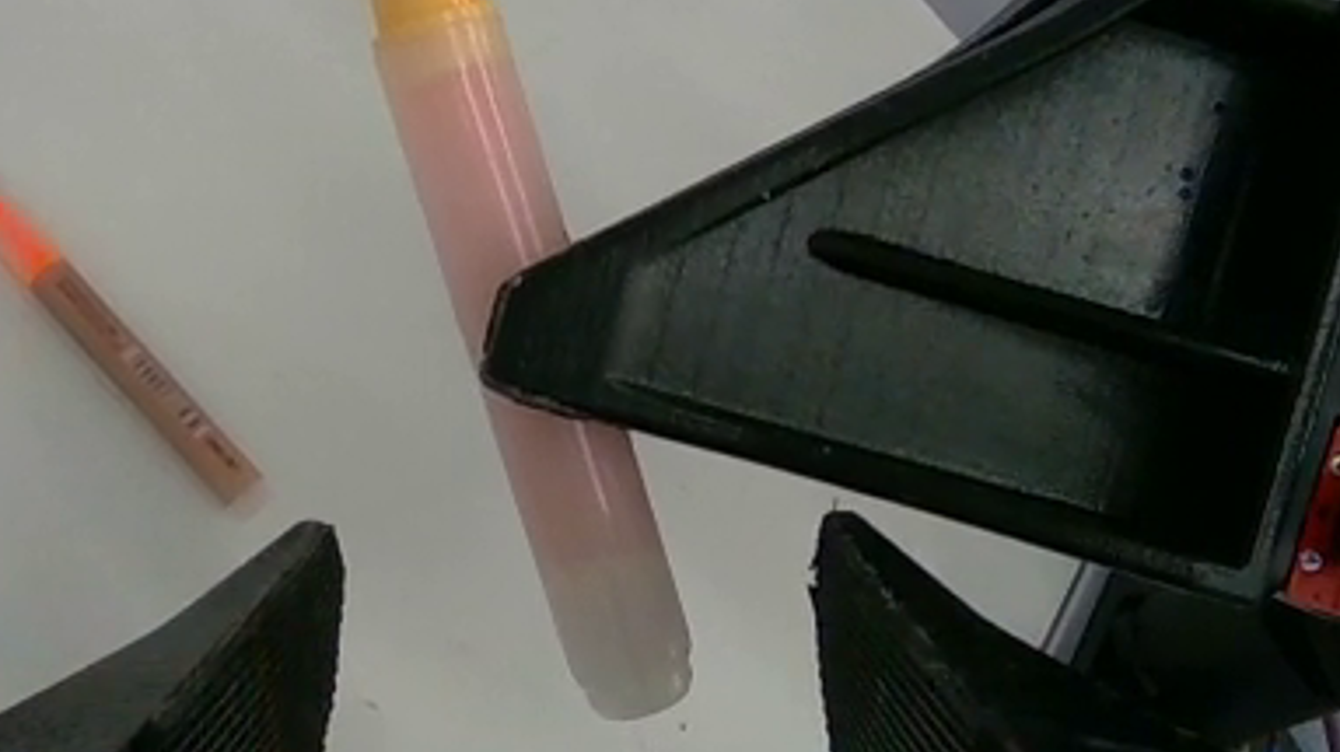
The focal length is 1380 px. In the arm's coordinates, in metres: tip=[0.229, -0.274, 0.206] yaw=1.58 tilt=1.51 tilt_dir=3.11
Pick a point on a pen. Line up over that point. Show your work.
Pen: pixel (15, 239)
Going straight down, the gripper lands at: (552, 560)
Offset right in the image ≈ -0.056 m
Offset up in the image ≈ 0.159 m
Image right, in the arm's axes = (cos(yaw), sin(yaw)) = (cos(1.58), sin(1.58)) = (-0.009, 1.000)
Image up, in the arm's axes = (-sin(yaw), cos(yaw)) = (-1.000, -0.009)
Move = offset right × image right + offset up × image up = -0.056 × (-0.009, 1.000) + 0.159 × (-1.000, -0.009) = (-0.158, -0.057) m
Target = tip + move = (0.229, -0.274) + (-0.158, -0.057) = (0.071, -0.331) m
Distance to move = √((-0.158)² + (-0.057)²) = 0.168 m
Lined up to begin with (within 0.02 m)? 0.168 ≥ 0.02, so no
